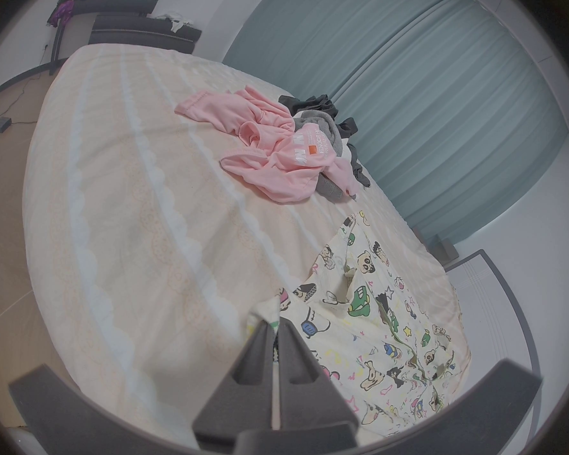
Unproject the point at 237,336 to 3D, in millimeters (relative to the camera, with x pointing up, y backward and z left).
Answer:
(-81, -106, 34)

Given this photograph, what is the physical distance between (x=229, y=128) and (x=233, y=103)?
43mm

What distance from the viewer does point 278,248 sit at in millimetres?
183

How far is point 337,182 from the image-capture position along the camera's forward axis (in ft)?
1.018

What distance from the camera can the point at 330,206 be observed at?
327 mm

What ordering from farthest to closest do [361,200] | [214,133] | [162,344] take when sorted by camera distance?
1. [361,200]
2. [214,133]
3. [162,344]

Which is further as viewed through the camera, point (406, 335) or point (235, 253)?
point (406, 335)

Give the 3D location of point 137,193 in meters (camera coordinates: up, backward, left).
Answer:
(0.031, -0.112, 0.126)

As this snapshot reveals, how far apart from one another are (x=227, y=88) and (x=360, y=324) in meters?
0.626

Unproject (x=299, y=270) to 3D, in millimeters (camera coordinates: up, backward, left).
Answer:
(-49, -183, -17)

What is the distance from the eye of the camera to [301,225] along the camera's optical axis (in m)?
0.233

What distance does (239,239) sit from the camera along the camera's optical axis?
15.7 cm

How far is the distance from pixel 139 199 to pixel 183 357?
127 millimetres

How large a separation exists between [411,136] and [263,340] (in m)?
1.652

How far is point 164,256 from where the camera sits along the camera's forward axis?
0.343 feet

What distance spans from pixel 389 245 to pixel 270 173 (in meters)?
0.451

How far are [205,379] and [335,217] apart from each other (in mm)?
302

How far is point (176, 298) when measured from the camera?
95 mm

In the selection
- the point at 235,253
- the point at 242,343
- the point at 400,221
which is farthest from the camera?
the point at 400,221

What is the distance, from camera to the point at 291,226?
21.9cm

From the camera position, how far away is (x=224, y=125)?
0.245 meters

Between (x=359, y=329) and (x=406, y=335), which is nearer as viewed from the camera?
(x=359, y=329)

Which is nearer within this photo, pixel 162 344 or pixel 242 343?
pixel 162 344
